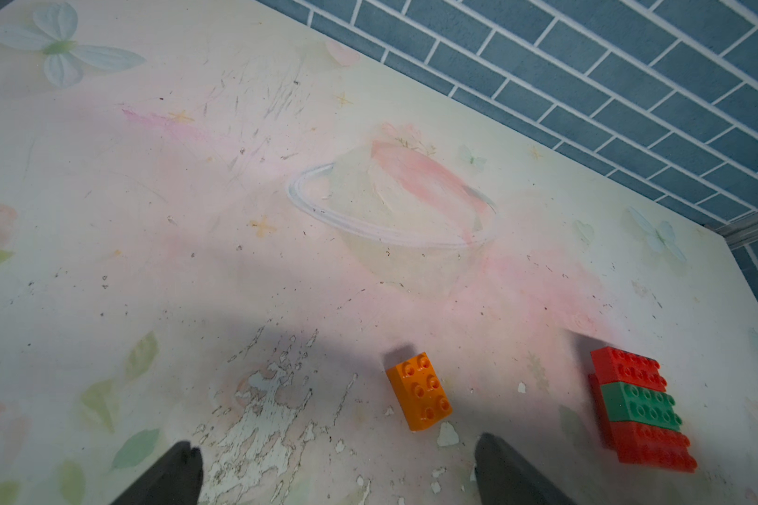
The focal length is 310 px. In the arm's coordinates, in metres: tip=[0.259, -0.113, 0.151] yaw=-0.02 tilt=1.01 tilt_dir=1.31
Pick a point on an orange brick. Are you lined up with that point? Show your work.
Orange brick: pixel (421, 392)
Where the gripper would land, going straight down: (263, 446)
Offset right in the picture ≈ 0.113 m
Offset up in the picture ≈ 0.033 m
Picture right, in the arm's axes = (cos(yaw), sin(yaw)) = (cos(-0.02), sin(-0.02)) = (1.000, -0.020)
Picture up, in the arm's axes = (-sin(yaw), cos(yaw)) = (0.020, 1.000)
Move = offset right × picture right + offset up × picture up = 0.113 × (1.000, -0.020) + 0.033 × (0.020, 1.000) = (0.114, 0.031) m
Target = tip + move = (0.259, -0.113) + (0.114, 0.031) = (0.373, -0.082) m
Distance to move = √(0.114² + 0.031²) = 0.118 m
Lined up (within 0.02 m)? 0.118 ≥ 0.02, so no
